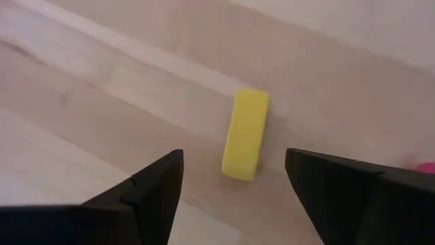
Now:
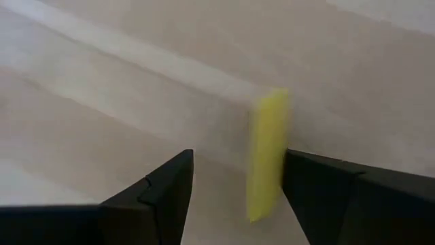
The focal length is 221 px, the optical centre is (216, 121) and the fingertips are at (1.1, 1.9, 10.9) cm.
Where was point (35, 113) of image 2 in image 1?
[88, 106]
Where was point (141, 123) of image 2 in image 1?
[165, 114]
